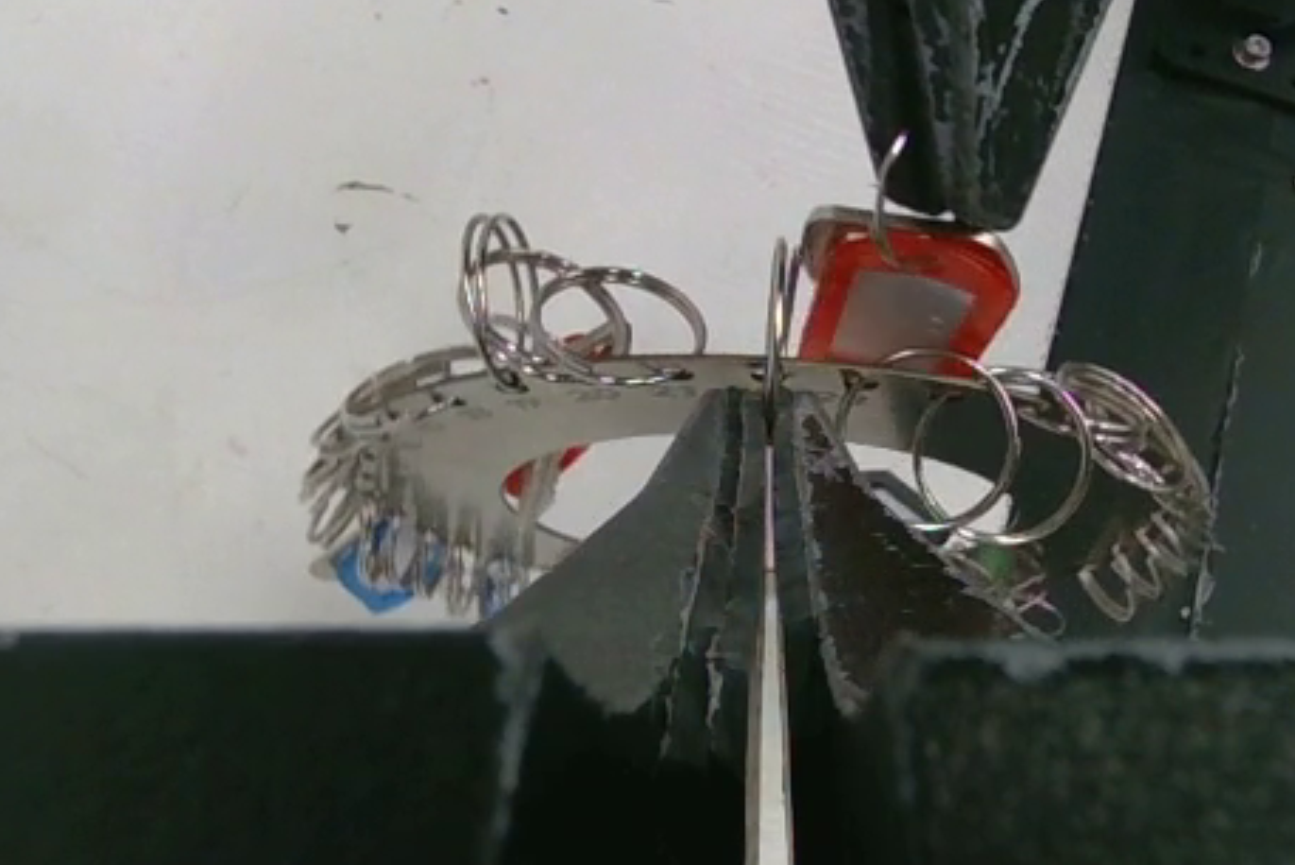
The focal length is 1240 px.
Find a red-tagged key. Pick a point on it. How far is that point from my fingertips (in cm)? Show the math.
Where the fingertips would meet: at (771, 419), depth ≈ 14.9 cm
Red-tagged key: at (922, 296), depth ≈ 13.8 cm
Forward = object depth - fingertip depth = 13.8 - 14.9 = -1.1 cm
Right of the fingertips ≈ 1.7 cm
Down from the fingertips ≈ -1.5 cm
Straight-line distance = √(forward² + right² + down²) = √((-1.1)² + 1.7² + (-1.5)²) = 2.5 cm
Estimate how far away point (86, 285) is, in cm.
38.3
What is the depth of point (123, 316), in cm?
38.0
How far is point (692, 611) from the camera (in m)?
0.082
